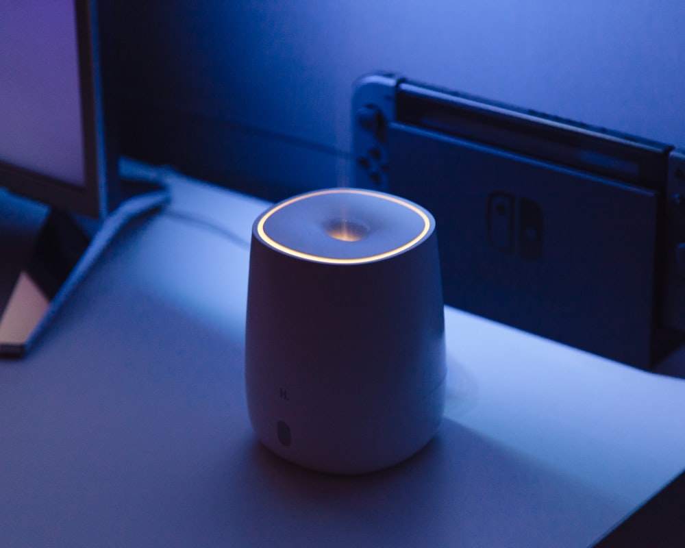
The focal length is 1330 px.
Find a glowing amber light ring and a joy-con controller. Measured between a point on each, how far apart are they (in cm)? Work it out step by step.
Glowing amber light ring: at (335, 259), depth ≈ 57.8 cm
Joy-con controller: at (372, 129), depth ≈ 74.3 cm
Difference across the image ≈ 7.8 cm
Depth difference = 74.3 − 57.8 = 16.5 cm
Distance = √(difference across the image² + depth difference²) = √(7.8² + 16.5²) = 18.3 cm
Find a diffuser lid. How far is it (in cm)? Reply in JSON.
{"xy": [344, 225], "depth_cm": 62.1}
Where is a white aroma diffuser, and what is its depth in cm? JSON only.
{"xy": [344, 330], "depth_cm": 58.0}
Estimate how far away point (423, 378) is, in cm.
60.8
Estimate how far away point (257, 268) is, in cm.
59.7
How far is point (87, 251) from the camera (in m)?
0.796
